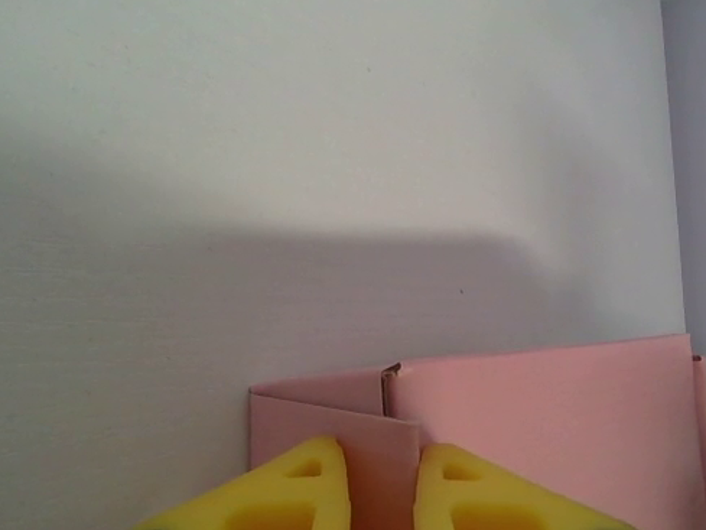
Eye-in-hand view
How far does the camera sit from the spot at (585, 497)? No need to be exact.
The camera sees the spot at (585, 497) at a depth of 131 mm.
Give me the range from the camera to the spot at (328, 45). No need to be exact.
The camera sees the spot at (328, 45) at a depth of 147 mm.
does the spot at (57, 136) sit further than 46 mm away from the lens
Yes
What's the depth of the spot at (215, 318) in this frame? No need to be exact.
The spot at (215, 318) lies at roughly 112 mm from the camera.
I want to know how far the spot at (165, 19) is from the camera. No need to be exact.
As far as I can tell, the spot at (165, 19) is 108 mm from the camera.
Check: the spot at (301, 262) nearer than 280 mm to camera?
Yes
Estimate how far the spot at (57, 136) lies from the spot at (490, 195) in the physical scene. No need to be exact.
distance from the spot at (490, 195) to the spot at (57, 136) is roughly 165 mm
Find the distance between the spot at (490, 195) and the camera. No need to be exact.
The depth of the spot at (490, 195) is 221 mm.
